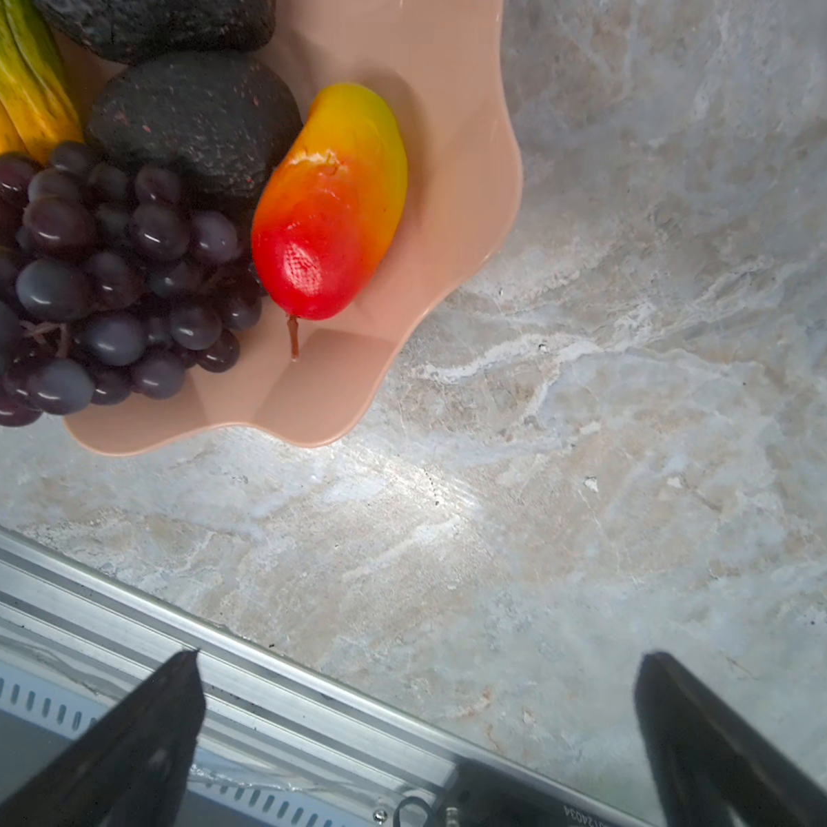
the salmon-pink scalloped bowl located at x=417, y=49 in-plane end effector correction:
Left by 0.2 inches; up by 5.0 inches
